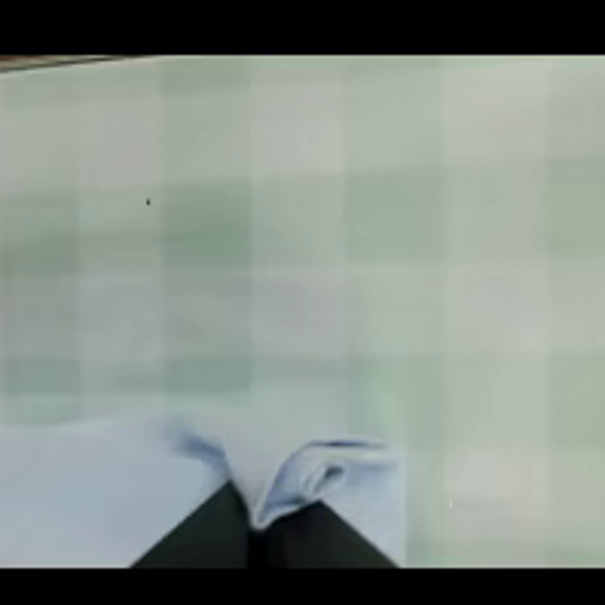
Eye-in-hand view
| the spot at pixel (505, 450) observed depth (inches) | 11 |
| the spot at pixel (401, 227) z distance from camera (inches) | 12 |
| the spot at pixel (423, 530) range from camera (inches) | 11 |
